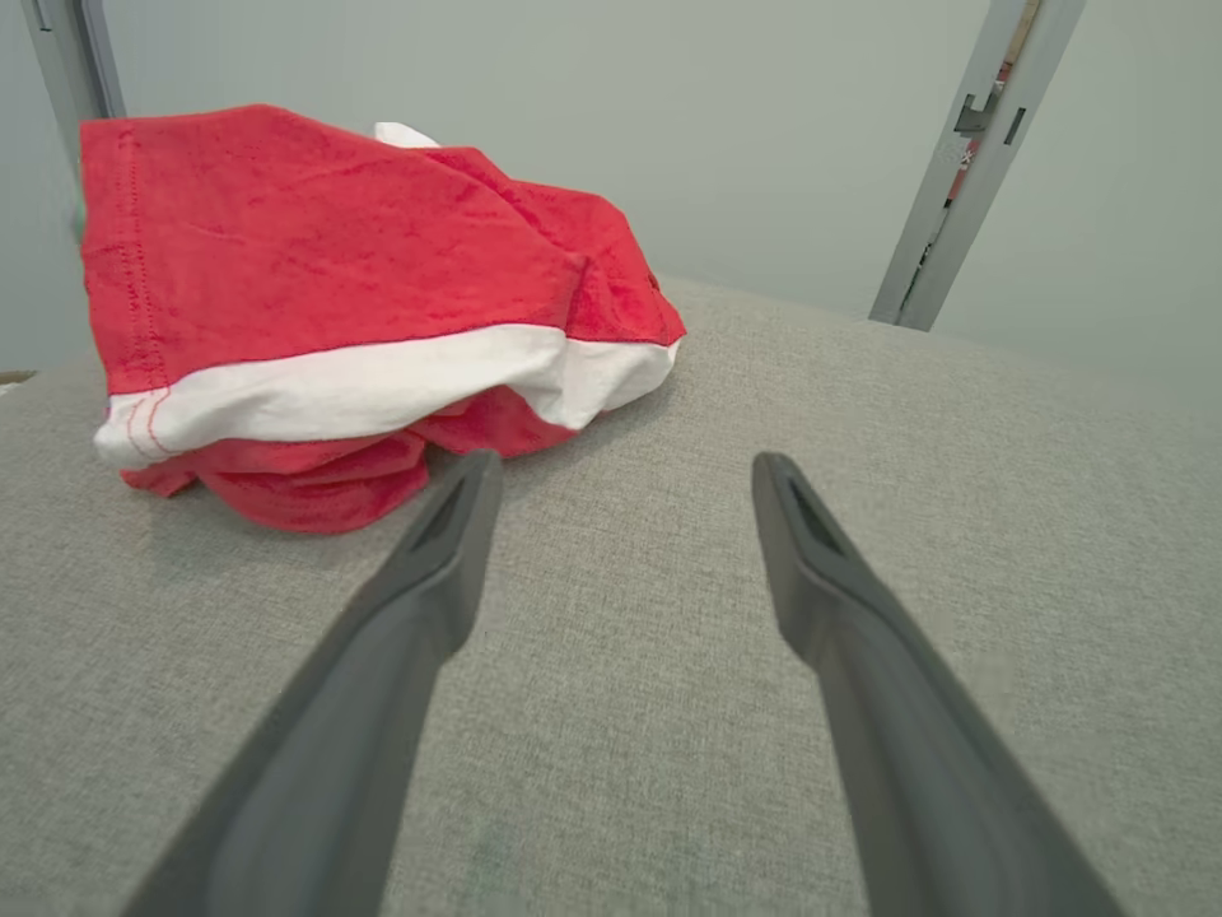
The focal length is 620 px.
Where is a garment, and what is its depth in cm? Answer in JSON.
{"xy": [340, 280], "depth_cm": 20.6}
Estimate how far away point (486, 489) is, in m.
0.097
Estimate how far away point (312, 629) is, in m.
0.192
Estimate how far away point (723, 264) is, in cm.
73.4
